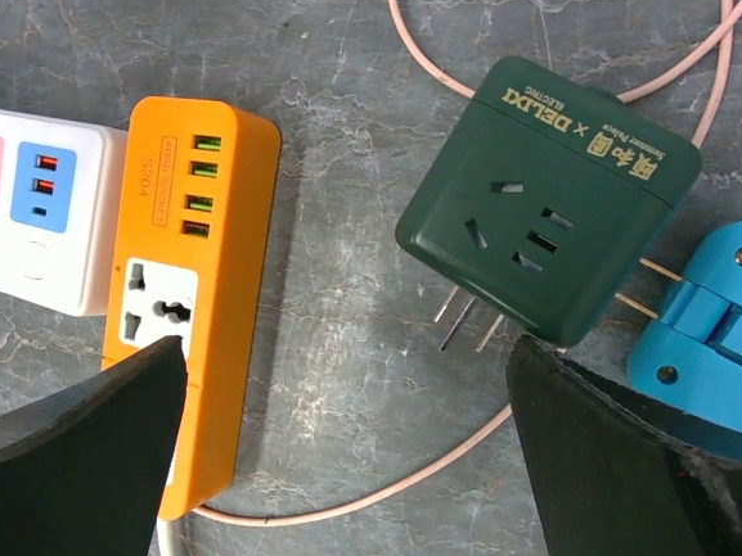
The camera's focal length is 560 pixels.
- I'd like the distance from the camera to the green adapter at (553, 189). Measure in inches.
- Somewhere near 5.3 inches.
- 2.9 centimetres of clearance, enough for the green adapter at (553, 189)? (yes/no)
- no
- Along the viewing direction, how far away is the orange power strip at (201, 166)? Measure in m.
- It's roughly 0.203 metres from the lens.
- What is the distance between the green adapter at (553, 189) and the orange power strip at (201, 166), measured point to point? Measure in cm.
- Roughly 12.6 centimetres.
